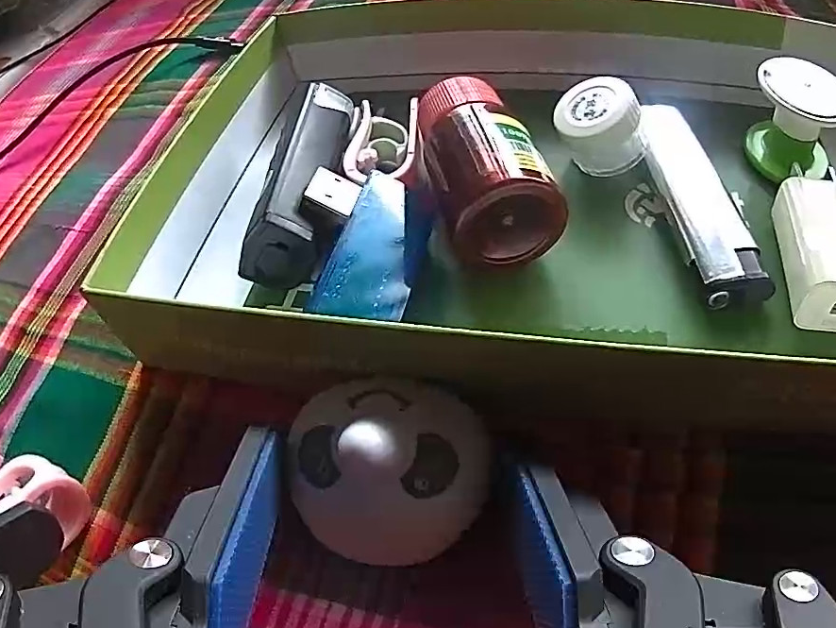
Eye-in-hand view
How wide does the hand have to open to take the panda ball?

42 mm, roughly.

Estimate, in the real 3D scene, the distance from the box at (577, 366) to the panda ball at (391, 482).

The distance is about 42 mm.

